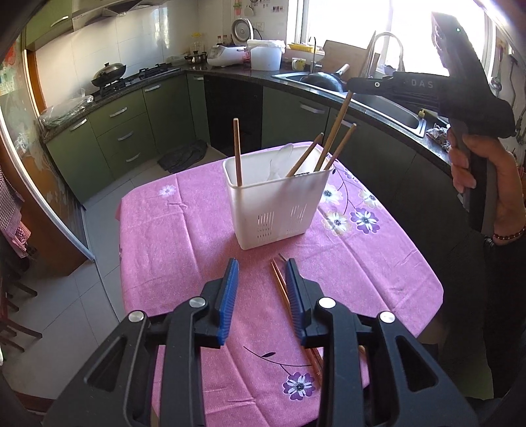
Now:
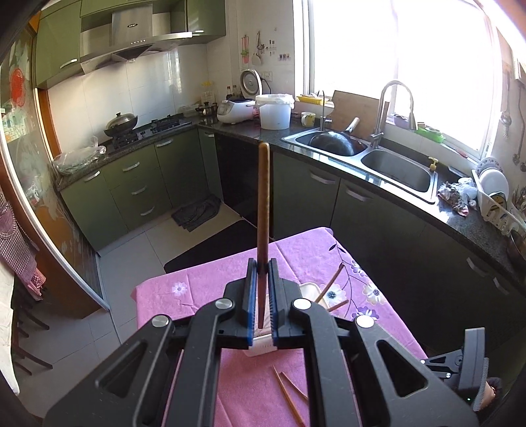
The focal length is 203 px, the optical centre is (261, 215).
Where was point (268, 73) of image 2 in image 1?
[260, 24]
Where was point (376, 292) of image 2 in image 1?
[372, 197]
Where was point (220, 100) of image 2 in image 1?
[210, 47]
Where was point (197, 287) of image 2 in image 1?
[187, 187]
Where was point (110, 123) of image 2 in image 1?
[98, 73]
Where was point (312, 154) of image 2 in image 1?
[303, 87]
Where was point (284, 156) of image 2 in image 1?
[274, 90]
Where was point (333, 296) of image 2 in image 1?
[329, 194]
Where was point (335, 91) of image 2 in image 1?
[327, 41]
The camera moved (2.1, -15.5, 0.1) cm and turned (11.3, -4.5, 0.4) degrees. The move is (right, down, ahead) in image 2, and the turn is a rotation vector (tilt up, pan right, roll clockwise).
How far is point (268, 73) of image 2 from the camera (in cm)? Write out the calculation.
Match in image 1: (260, 24)
Lens distortion: too large to triangulate
Depth by eye ≈ 138.9 cm
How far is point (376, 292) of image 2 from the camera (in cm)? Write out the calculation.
Match in image 1: (372, 197)
Lens distortion: too large to triangulate
Depth by eye ≈ 42.7 cm
